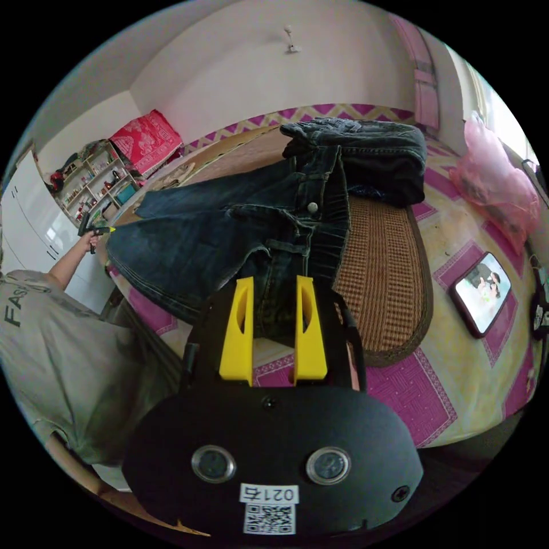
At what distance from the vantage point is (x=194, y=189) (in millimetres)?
597

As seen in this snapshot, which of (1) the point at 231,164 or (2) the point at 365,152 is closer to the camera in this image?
(2) the point at 365,152

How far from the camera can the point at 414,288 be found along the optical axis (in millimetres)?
176

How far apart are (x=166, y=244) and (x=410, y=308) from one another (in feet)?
1.67

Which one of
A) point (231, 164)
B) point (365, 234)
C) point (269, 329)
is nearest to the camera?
point (269, 329)

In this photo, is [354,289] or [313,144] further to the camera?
[313,144]

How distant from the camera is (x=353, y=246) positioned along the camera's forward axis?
0.809 ft

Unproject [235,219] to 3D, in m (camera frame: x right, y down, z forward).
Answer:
(-0.080, -0.124, 0.317)

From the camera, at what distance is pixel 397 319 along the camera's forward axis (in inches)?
6.53

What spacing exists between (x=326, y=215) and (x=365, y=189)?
0.14m

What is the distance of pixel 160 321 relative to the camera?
0.28 meters

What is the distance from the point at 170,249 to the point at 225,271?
0.661ft

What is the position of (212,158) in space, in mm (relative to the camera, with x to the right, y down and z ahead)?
(-439, -853, 913)

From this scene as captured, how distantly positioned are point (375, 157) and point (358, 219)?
0.15m

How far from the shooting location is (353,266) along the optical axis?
8.88 inches

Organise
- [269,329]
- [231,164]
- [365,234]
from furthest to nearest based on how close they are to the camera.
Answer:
[231,164] > [365,234] > [269,329]

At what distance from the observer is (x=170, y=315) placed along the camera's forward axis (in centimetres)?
27.7

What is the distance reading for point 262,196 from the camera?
35.2 centimetres

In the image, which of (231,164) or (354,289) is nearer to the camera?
(354,289)

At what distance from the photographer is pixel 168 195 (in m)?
0.67

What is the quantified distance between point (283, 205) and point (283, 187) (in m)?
0.05

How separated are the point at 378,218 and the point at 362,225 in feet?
0.15

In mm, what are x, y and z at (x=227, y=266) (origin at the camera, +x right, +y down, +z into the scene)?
(-77, -21, 259)
